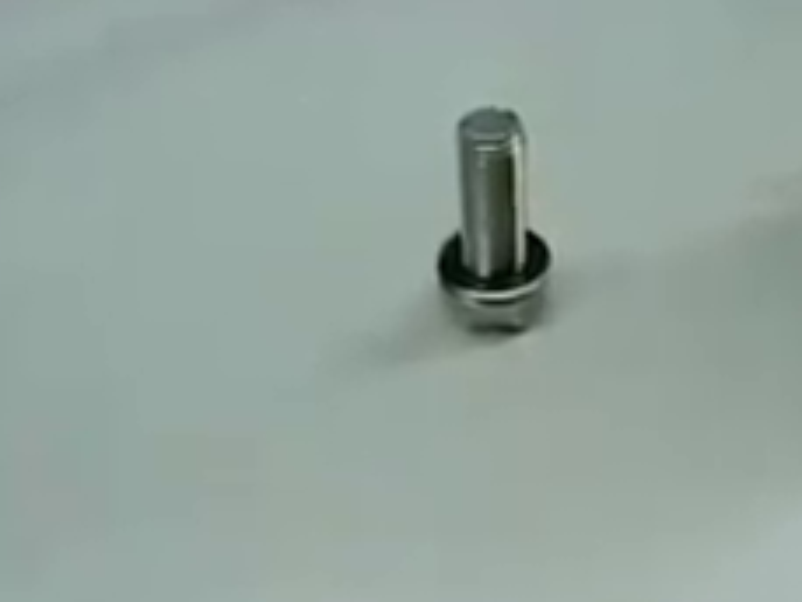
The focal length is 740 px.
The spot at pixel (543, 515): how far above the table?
0 millimetres
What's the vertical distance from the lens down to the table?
175 millimetres
